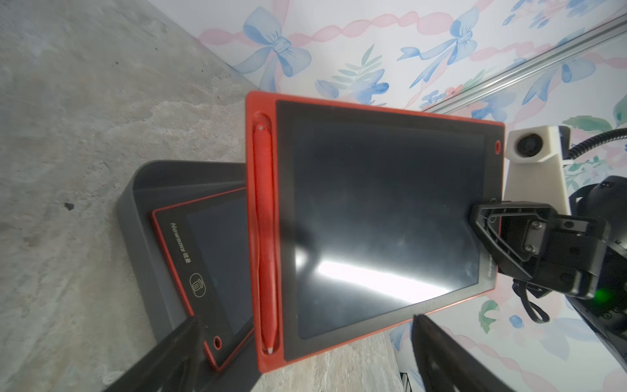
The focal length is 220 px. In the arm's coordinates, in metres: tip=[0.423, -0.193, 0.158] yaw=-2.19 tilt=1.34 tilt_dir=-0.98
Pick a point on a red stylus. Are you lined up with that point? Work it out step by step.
Red stylus: pixel (262, 136)
Spot straight below the gripper: (143, 348)
Gap right in the picture ≈ -0.043 m (measured parallel to the ground, though from here the point appears right of the landing spot)
Gap up in the picture ≈ 0.075 m
Picture right, in the arm's axes = (cos(yaw), sin(yaw)) = (cos(-2.19), sin(-2.19)) = (-0.580, -0.814)
Picture up, in the arm's axes = (-sin(yaw), cos(yaw)) = (0.814, -0.580)
Move = gap right × picture right + gap up × picture up = -0.043 × (-0.580, -0.814) + 0.075 × (0.814, -0.580) = (0.086, -0.008) m
New position = tip + move = (0.423, -0.193) + (0.086, -0.008) = (0.509, -0.201) m
Distance to move = √(0.086² + (-0.008)²) = 0.086 m
Lined up (within 0.02 m)? 0.086 ≥ 0.02, so no
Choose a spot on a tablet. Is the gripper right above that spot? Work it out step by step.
Tablet: pixel (369, 181)
Spot straight below the gripper: (143, 348)
Gap right in the picture ≈ 0.019 m
Gap up in the picture ≈ 0.076 m
Picture right, in the arm's axes = (cos(yaw), sin(yaw)) = (cos(-2.19), sin(-2.19)) = (-0.580, -0.814)
Picture up, in the arm's axes = (-sin(yaw), cos(yaw)) = (0.814, -0.580)
Move = gap right × picture right + gap up × picture up = 0.019 × (-0.580, -0.814) + 0.076 × (0.814, -0.580) = (0.051, -0.060) m
New position = tip + move = (0.423, -0.193) + (0.051, -0.060) = (0.474, -0.253) m
Distance to move = √(0.051² + (-0.060)²) = 0.079 m
Lined up (within 0.02 m)? 0.079 ≥ 0.02, so no
